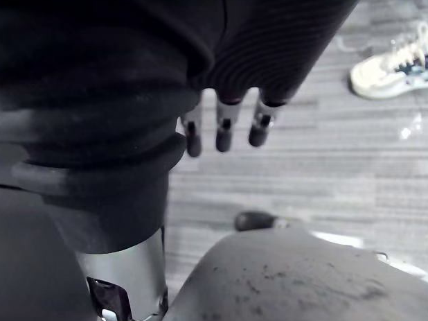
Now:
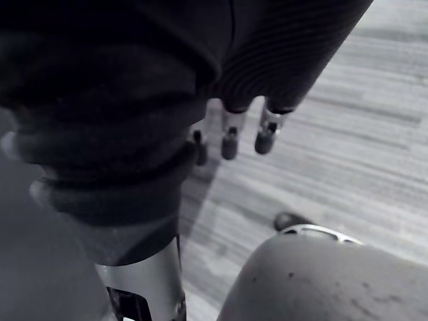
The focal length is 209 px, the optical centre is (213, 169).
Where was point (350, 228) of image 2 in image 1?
[297, 207]
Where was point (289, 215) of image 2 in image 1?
[245, 214]
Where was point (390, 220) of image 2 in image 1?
[324, 189]
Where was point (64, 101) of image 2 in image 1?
on the gripper
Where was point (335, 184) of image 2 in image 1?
[272, 173]
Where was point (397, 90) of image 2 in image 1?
hidden
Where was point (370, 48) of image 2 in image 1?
hidden
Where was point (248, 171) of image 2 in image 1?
[197, 186]
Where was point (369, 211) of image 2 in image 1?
[306, 188]
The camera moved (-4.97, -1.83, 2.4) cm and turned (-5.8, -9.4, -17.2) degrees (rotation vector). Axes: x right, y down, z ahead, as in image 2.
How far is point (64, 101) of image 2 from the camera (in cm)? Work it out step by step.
In image 1: it moves with the camera, so can't triangulate
Depth ≈ 4.5 cm
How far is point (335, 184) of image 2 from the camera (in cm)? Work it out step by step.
In image 1: (272, 173)
Lens distortion: small
With the camera's turn undone = (272, 173) rotated by (5.8, 9.4, 17.2) degrees = (310, 175)
Shift in x = 310 - 335 = -25 px
Pixels from centre = 310 - 213 = 97 px
Depth = (focal length · move right - pixels from centre · move ahead) / shift = (209 · (-4.97) - 97 · 2.4) / (-25) = (-1038.73 - 232.8) / (-25) = -1271.53 / (-25) = 50.9 cm
